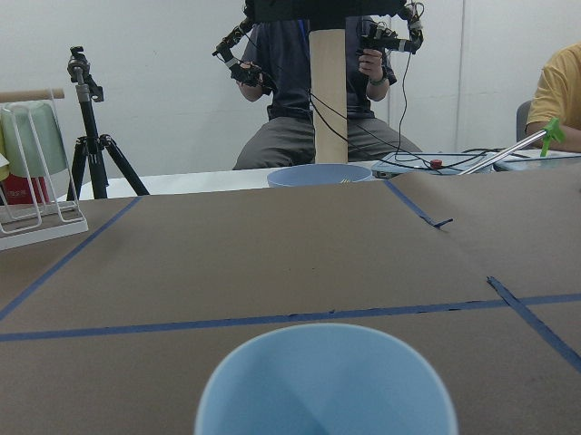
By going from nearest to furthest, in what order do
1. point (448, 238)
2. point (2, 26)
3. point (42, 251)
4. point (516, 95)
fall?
point (448, 238) → point (42, 251) → point (2, 26) → point (516, 95)

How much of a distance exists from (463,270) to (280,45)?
4.851ft

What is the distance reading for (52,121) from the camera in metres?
0.543

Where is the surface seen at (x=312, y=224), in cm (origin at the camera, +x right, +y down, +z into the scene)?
(2.6, 0.5, 51.2)

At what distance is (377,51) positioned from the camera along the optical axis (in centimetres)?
147.0

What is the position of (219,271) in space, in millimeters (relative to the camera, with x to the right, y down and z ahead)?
(-68, 49, 402)

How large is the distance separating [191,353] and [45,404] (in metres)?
0.087

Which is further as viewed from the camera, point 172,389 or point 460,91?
point 460,91

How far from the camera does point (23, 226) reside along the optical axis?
1.839ft

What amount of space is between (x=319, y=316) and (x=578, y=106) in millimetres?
1517

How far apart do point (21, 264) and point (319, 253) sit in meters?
0.319

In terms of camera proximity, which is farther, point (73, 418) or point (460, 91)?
point (460, 91)

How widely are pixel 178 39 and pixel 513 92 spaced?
1.983 meters

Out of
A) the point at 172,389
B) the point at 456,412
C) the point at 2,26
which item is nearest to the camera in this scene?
the point at 456,412

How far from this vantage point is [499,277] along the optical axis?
355 mm

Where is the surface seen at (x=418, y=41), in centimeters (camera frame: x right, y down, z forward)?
(38.8, -54.7, 128.9)

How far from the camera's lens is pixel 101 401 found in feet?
0.805

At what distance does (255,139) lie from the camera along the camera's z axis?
4.824ft

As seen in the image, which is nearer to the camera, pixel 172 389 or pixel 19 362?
pixel 172 389

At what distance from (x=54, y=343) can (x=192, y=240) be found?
0.663ft

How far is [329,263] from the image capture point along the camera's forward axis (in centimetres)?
40.4

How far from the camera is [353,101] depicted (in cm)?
163.5

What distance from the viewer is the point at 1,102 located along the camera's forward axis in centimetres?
50.8
